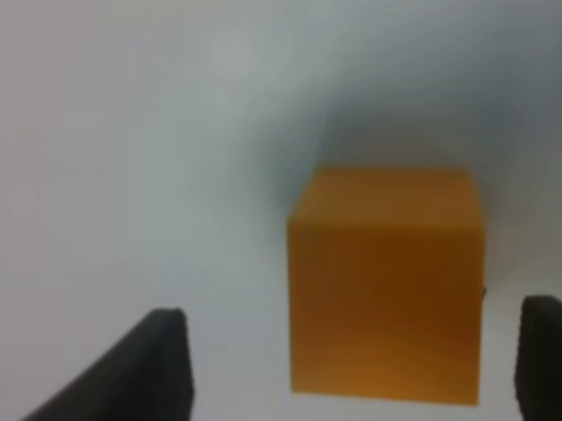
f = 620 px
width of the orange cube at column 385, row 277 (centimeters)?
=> about 4 centimeters
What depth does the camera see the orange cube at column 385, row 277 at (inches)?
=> about 5 inches
